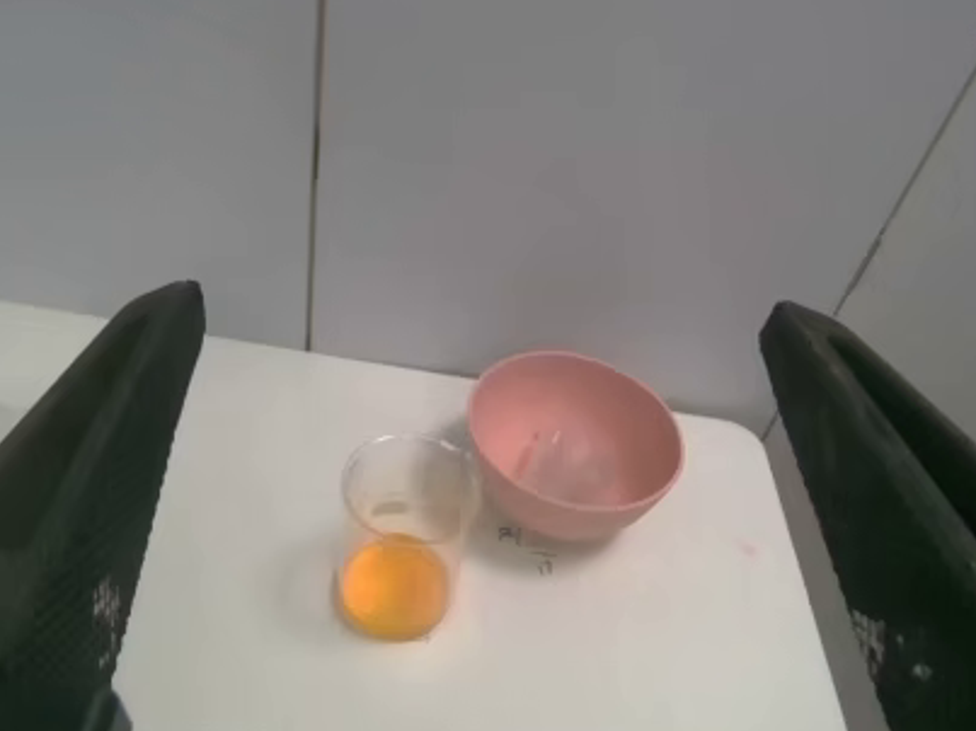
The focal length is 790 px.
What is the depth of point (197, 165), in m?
0.569
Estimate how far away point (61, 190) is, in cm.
59.4
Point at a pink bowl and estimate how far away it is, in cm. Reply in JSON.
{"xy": [543, 393], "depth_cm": 59.7}
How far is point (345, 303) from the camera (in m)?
0.635
